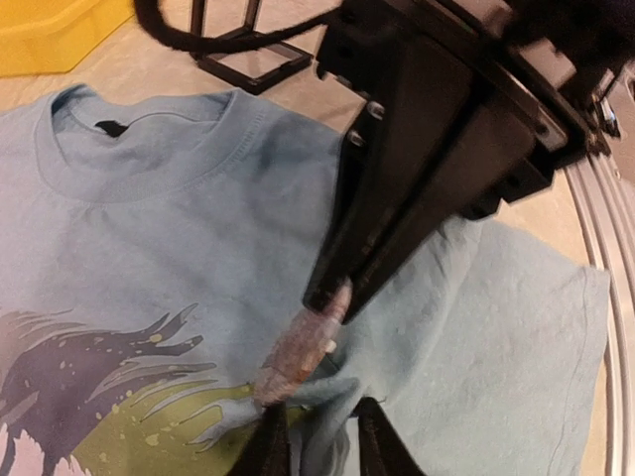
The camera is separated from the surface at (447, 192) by 8.1 cm.
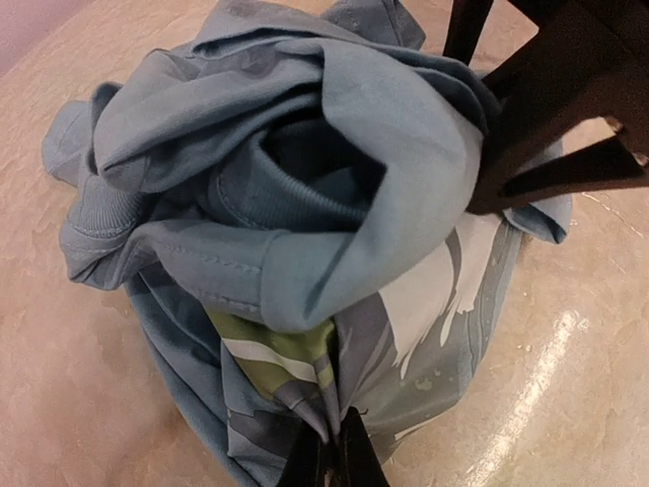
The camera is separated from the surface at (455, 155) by 6.9 cm.
